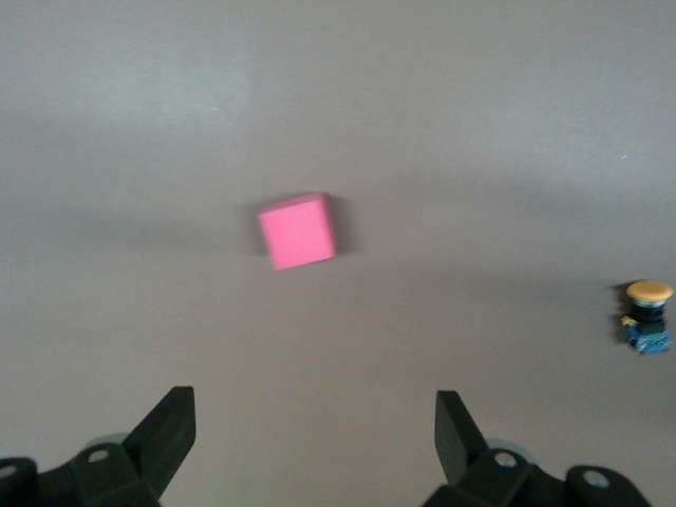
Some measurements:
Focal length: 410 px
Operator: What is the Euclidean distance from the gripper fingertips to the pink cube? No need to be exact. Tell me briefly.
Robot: The distance separating the pink cube from the fingertips is 0.25 m.
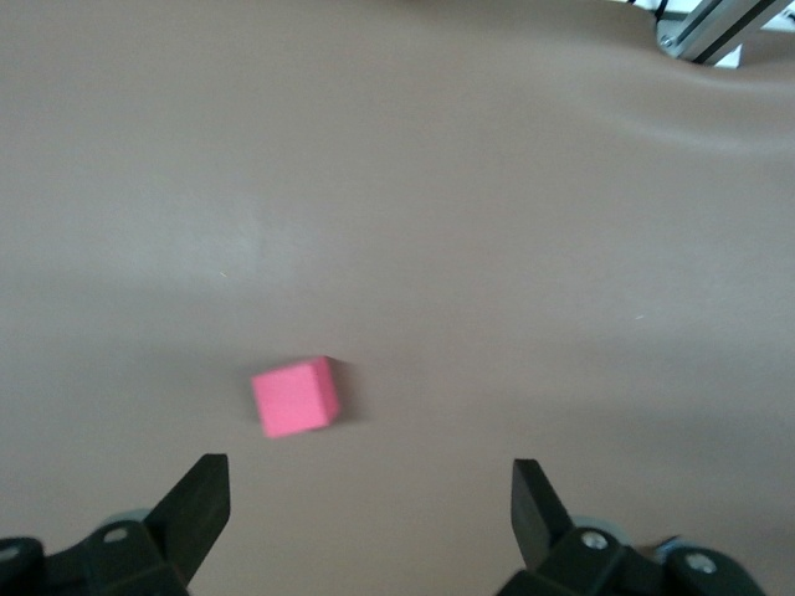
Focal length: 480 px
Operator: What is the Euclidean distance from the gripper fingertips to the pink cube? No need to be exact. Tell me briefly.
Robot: The distance separating the pink cube from the fingertips is 0.30 m.
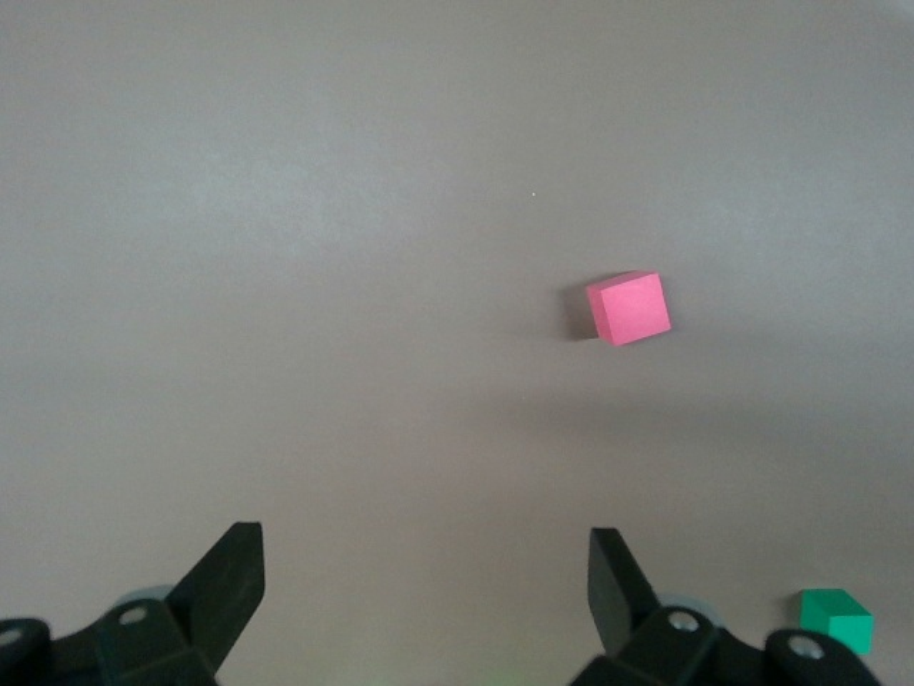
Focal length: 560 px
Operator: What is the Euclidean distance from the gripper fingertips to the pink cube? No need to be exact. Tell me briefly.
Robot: The distance separating the pink cube from the fingertips is 0.43 m.
